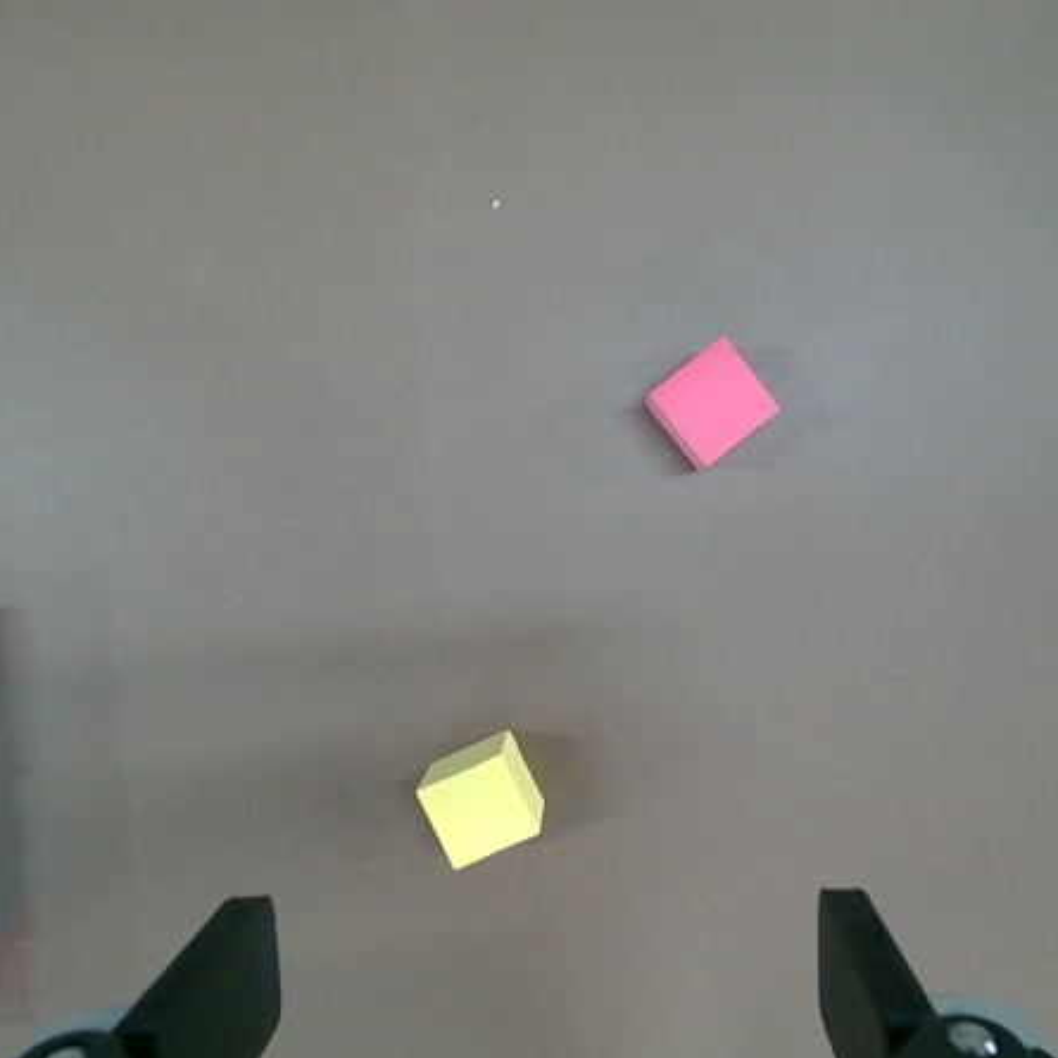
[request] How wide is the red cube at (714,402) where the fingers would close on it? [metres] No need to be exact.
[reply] 0.07 metres
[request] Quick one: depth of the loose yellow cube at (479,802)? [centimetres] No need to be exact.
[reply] 60 centimetres
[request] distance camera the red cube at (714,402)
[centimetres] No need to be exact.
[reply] 58 centimetres
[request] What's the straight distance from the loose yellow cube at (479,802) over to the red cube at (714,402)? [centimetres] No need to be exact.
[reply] 30 centimetres
